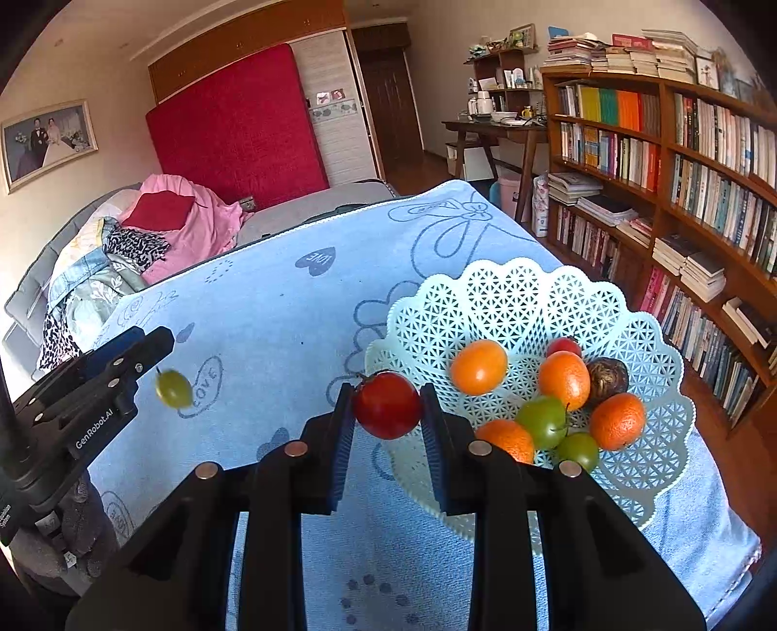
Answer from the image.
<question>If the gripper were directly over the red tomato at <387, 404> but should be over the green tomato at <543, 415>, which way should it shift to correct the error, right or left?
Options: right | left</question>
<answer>right</answer>
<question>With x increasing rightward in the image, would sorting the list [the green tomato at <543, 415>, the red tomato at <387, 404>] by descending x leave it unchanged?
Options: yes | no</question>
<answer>yes</answer>
